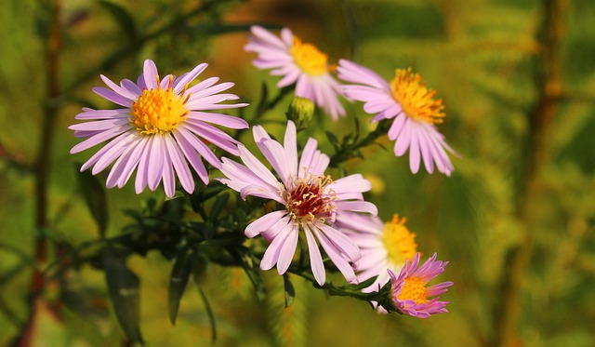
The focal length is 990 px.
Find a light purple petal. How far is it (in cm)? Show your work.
Position in the image: (315, 258)
Edges: (306, 225), (323, 285)
Apparent size = √((323 − 306)² + (285 − 225)²) = 62 px
Real size ≈ 1.1 cm
Distance = focal length × real size / apparent size = 990 × 1.1 / 62 = 17.6 cm
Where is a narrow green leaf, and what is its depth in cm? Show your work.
Position in the image: (179, 280)
Edges: (171, 323), (188, 248)
Apparent size = √((188 − 171)² + (323 − 248)²) = 77 px
Real size ≈ 1.6 cm
Distance = focal length × real size / apparent size = 990 × 1.6 / 77 = 20.6 cm
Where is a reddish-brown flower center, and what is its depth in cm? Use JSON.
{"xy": [310, 199], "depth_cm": 19.1}
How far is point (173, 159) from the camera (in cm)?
18.4
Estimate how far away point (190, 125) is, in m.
0.191
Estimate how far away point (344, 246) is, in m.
0.187
